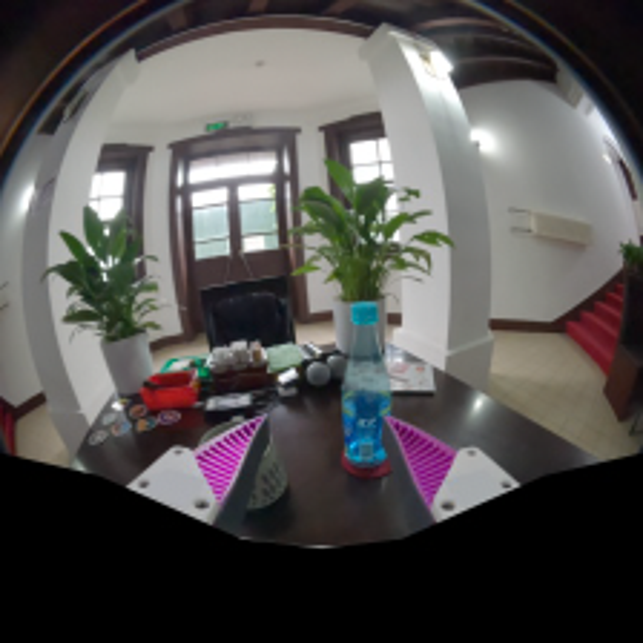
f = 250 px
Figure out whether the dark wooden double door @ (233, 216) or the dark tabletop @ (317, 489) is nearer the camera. It looks like the dark tabletop is nearer.
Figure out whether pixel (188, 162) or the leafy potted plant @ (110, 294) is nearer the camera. It looks like the leafy potted plant @ (110, 294) is nearer.
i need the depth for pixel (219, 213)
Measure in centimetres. Close to 322.7 cm.
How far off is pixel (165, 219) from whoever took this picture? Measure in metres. Maybe 2.718 m.
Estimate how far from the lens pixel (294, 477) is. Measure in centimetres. Somewhere near 29.9 cm.
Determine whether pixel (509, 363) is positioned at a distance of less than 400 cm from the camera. yes
